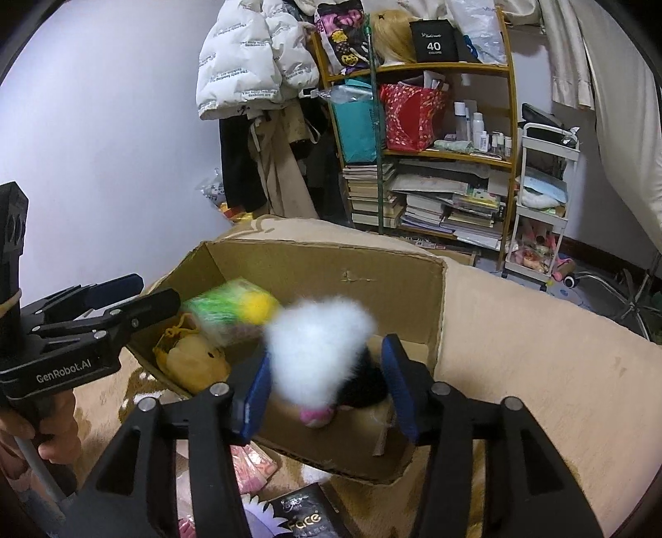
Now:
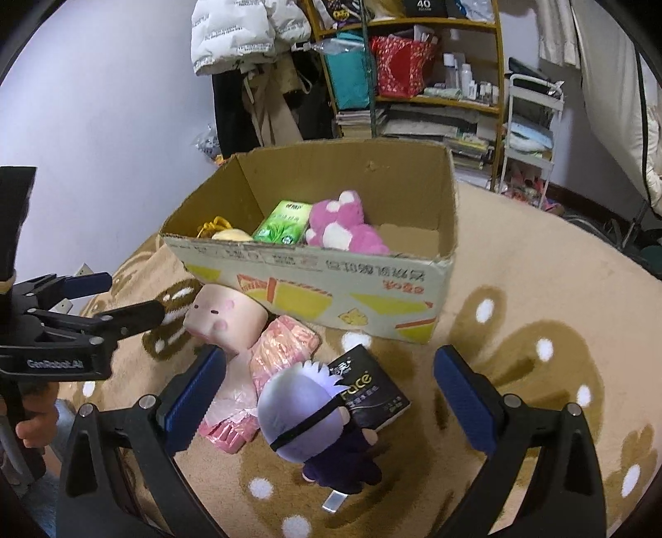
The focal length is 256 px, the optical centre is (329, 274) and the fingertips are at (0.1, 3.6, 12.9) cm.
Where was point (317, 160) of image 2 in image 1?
[289, 260]
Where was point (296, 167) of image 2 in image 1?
[268, 265]
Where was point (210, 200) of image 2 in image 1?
[180, 288]
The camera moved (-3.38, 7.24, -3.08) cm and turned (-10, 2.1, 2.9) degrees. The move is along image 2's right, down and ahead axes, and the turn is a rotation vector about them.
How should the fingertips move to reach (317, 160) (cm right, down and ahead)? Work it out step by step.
Match in image 1: (289, 260)
Lens distortion: too large to triangulate
Estimated depth ≈ 25.1 cm
Right of the camera ≈ -1.3 cm
Down from the camera ≈ -12.1 cm
Offset = (right, down, depth) - fingertips = (-1.3, -12.1, 25.1) - (0.1, 3.6, 12.9) = (-1.4, -15.7, 12.2) cm
Would the fingertips close on that exact spot? no
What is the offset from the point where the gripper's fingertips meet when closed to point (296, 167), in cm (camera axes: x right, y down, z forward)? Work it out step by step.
Match in image 1: (268, 265)
Lens distortion: too large to triangulate
Estimated depth ≈ 26.5 cm
Right of the camera ≈ -3.7 cm
Down from the camera ≈ -11.9 cm
Offset = (right, down, depth) - fingertips = (-3.7, -11.9, 26.5) - (0.1, 3.6, 12.9) = (-3.8, -15.5, 13.6) cm
Would the fingertips close on that exact spot? no
